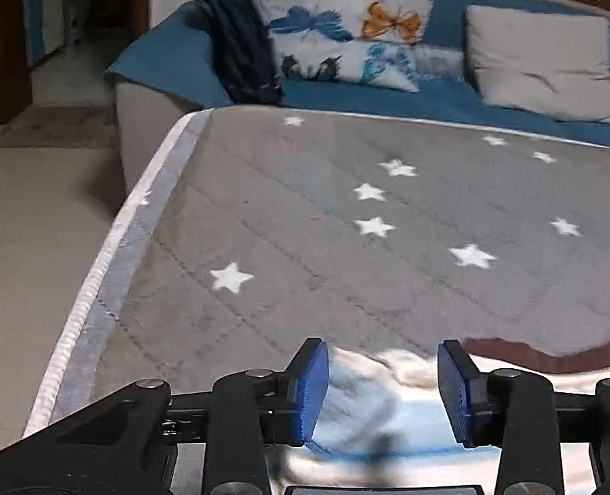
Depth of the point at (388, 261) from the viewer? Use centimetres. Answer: 30.7 centimetres
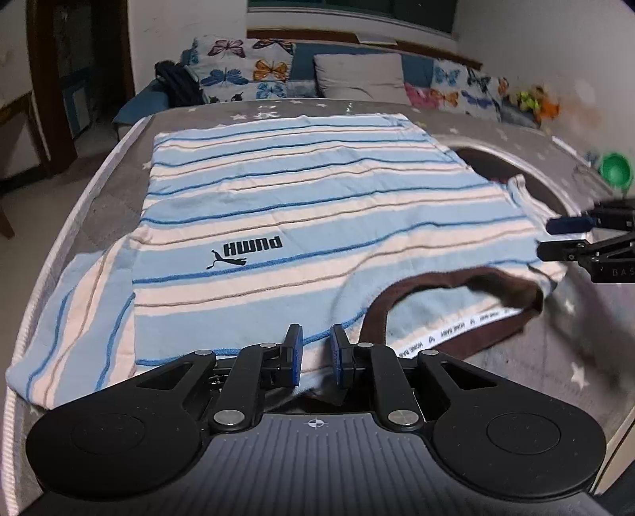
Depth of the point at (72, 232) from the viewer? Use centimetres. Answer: 22.2 centimetres
